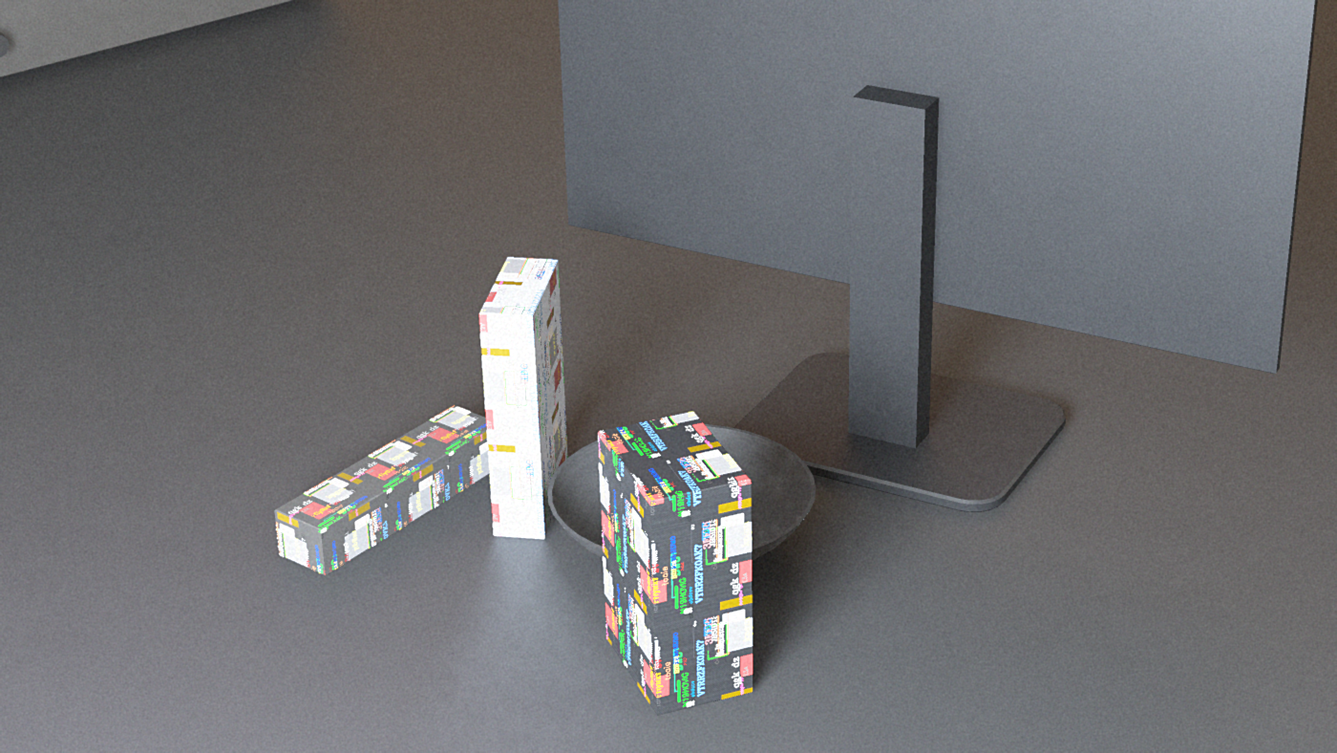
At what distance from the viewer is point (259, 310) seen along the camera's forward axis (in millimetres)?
2116

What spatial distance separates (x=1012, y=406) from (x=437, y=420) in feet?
1.44

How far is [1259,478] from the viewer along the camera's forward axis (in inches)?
72.29

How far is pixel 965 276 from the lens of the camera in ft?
5.94

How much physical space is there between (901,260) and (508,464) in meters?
0.32

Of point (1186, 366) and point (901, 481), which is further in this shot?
point (1186, 366)

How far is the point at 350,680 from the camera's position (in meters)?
1.64

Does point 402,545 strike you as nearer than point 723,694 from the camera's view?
No

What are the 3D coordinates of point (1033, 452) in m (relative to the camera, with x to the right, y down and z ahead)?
(0.270, 0.056, 1.857)

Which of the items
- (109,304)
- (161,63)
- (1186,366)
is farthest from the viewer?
(161,63)

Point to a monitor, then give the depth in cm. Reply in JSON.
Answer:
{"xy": [953, 190], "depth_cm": 178.6}

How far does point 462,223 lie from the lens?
2260 mm

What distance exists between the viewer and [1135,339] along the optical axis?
1.77 meters

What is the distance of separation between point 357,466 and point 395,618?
0.15 m

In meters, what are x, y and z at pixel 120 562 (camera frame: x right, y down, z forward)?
(-0.386, 0.131, 1.771)

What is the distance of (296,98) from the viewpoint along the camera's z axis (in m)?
2.53

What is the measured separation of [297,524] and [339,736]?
209 millimetres

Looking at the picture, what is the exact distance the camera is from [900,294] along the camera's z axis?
5.951 feet
